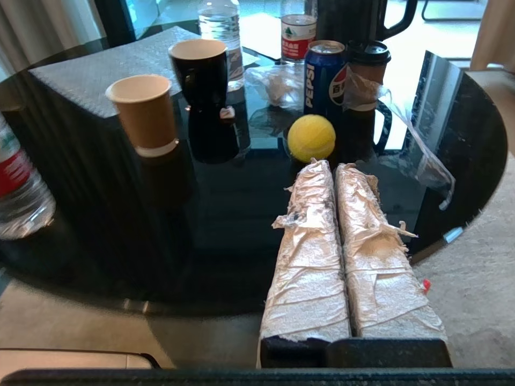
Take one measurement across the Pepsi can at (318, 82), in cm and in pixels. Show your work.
Actual size ≈ 6.2 cm
Opposite edges: (304, 82), (344, 84)
Apparent size = √((344 − 304)² + (84 − 82)²) = 40 px
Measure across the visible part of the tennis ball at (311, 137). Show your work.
Actual size ≈ 6.6 cm
Opposite edges: (287, 143), (334, 132)
Apparent size = √((334 − 287)² + (143 − 132)²) = 48 px
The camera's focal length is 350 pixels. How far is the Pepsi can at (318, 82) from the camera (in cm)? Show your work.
Distance from the camera = focal length × actual size ÷ apparent size = 350 × 6.2 ÷ 40 = 54.2 cm
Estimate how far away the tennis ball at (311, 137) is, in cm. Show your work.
Distance from the camera = focal length × actual size ÷ apparent size = 350 × 6.6 ÷ 48 = 48.1 cm
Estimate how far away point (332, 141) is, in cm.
47.1
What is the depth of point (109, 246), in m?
0.377
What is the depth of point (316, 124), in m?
0.463
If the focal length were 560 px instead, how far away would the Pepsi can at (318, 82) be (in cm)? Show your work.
Distance from the camera = focal length × actual size ÷ apparent size = 560 × 6.2 ÷ 40 = 86.8 cm
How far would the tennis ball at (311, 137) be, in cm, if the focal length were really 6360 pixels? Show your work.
Distance from the camera = focal length × actual size ÷ apparent size = 6360 × 6.6 ÷ 48 = 874.5 cm
